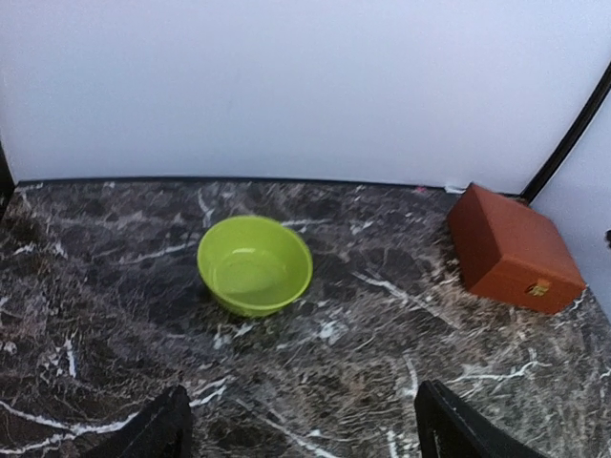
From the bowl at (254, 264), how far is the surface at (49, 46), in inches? around 14 inches
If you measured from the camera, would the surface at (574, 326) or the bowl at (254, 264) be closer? the bowl at (254, 264)
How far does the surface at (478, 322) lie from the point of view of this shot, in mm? around 403 millimetres
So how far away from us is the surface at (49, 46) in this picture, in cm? around 26 centimetres
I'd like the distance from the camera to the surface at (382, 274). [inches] around 16 inches
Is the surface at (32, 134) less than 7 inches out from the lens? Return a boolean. false
